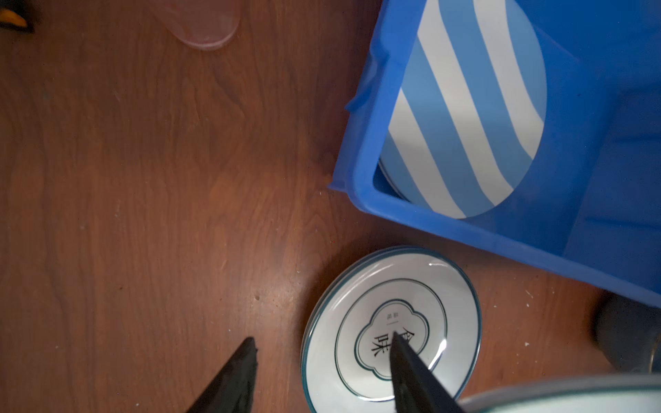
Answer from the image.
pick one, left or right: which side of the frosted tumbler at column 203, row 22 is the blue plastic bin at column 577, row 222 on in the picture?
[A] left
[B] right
[B] right
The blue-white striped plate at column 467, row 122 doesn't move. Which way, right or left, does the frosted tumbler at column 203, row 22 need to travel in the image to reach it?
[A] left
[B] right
[B] right
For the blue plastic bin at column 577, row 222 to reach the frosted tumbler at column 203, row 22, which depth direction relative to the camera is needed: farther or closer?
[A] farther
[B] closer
[B] closer
